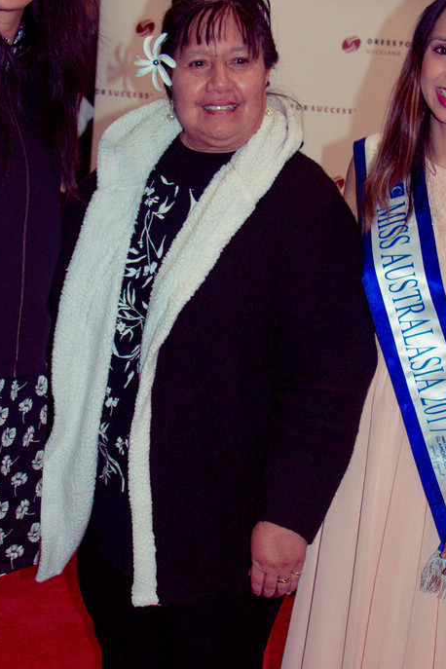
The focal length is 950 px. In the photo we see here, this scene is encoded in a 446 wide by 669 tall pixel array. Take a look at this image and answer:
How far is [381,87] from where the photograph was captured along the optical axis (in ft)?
11.2

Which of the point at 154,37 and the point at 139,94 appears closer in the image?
the point at 154,37

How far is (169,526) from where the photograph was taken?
1.42 meters

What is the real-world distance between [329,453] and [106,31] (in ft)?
8.13

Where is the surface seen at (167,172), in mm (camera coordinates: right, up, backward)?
(-87, 254, -1499)

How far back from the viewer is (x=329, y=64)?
3416 mm

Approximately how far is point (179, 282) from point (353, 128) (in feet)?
7.45

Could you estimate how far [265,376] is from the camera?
4.70ft

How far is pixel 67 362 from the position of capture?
1.50 metres

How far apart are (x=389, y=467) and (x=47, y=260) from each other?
1.99 feet

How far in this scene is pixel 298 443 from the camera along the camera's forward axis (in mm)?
1386

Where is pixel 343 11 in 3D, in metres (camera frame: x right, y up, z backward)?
(0.42, 1.13, -3.38)

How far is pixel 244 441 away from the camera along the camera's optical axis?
4.69 feet

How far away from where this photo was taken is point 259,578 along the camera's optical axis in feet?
4.76

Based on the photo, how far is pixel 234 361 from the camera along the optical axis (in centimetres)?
140

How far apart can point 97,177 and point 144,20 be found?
2.00m

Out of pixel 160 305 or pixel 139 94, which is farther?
pixel 139 94

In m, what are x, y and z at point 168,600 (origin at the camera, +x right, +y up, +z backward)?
(-0.08, -0.40, -1.43)

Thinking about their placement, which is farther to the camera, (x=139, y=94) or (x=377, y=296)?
(x=139, y=94)

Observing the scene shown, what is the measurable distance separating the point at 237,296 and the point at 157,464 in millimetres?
275

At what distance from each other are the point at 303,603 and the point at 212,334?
1.60 ft
